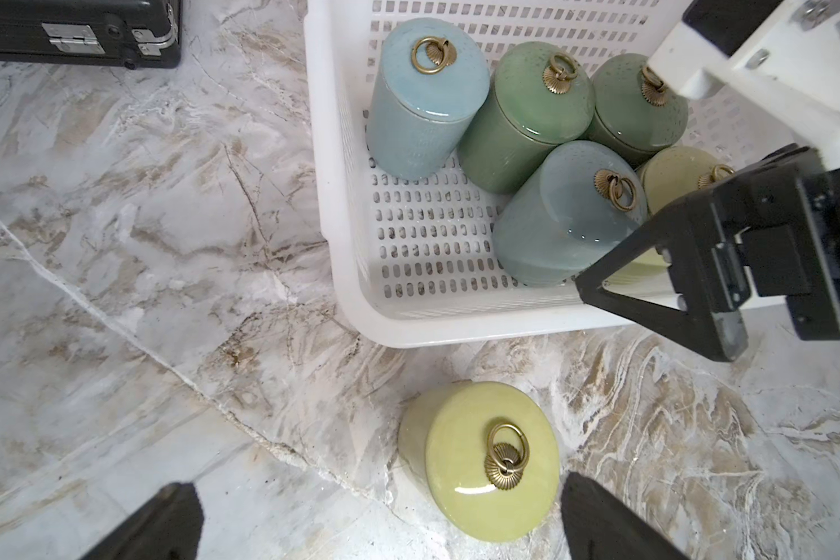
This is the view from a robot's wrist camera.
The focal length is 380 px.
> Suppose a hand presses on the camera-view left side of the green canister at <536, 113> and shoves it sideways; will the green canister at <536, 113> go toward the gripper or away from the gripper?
away from the gripper
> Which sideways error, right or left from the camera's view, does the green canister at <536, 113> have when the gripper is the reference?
right
